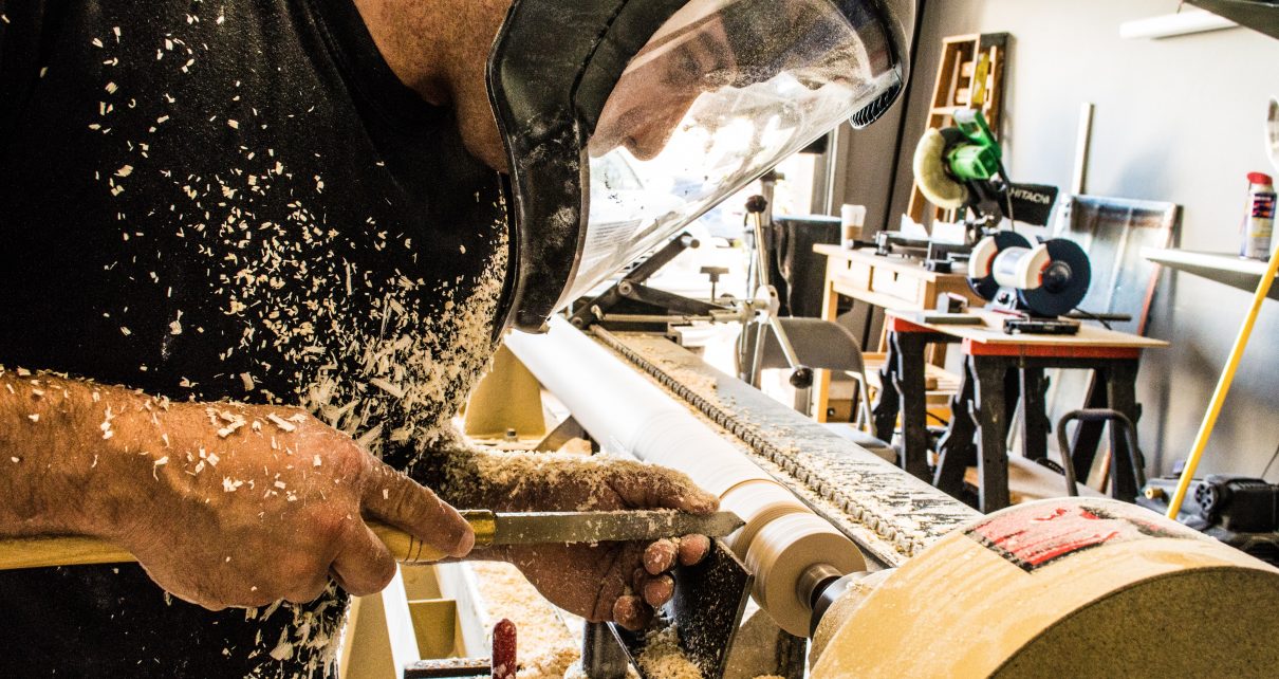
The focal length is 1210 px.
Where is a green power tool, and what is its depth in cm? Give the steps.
Location: (976, 175)
Edges: (921, 139), (1046, 222)
Size in the image = √((1046 − 921)² + (222 − 139)²) = 150 px
Actual size ≈ 46.5 cm
Depth = focal length × actual size / size in the image = 1210 × 46.5 / 150 = 375.1 cm
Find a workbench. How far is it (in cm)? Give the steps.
Location: (997, 396)
Edges: (874, 410), (1165, 344)
Size in the image = √((1165 − 874)² + (410 − 344)²) = 298 px
Actual size ≈ 75.5 cm
Depth = focal length × actual size / size in the image = 1210 × 75.5 / 298 = 306.6 cm
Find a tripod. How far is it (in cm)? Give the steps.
Location: (765, 299)
Edges: (757, 386), (762, 177)
Size in the image = √((762 − 757)² + (386 − 177)²) = 209 px
Actual size ≈ 58.1 cm
Depth = focal length × actual size / size in the image = 1210 × 58.1 / 209 = 336.4 cm
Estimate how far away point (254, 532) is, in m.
1.284
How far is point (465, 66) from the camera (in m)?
1.301
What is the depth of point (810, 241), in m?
4.643
